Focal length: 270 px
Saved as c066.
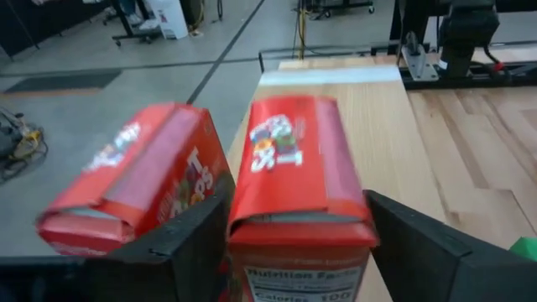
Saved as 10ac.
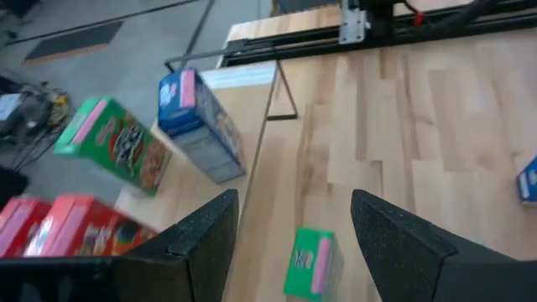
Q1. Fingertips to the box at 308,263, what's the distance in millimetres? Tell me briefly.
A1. That's about 198mm.

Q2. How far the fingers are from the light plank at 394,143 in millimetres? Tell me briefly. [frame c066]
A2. My estimate: 195mm.

